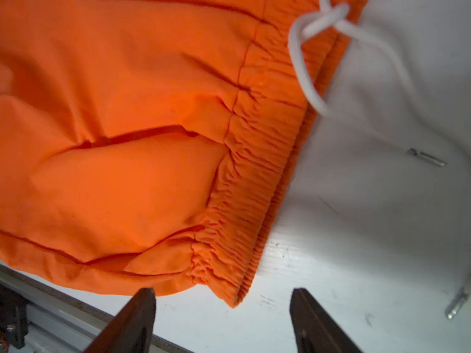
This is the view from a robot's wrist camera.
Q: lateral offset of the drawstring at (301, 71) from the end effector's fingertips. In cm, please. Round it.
Right: 4 cm.
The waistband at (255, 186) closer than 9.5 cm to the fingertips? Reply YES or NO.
YES.
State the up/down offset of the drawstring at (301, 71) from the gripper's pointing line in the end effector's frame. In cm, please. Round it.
Up: 8 cm.
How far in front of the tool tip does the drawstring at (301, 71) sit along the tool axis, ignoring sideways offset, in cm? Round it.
7 cm.
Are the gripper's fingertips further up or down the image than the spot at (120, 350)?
Up.
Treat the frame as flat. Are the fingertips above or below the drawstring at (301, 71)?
Below.
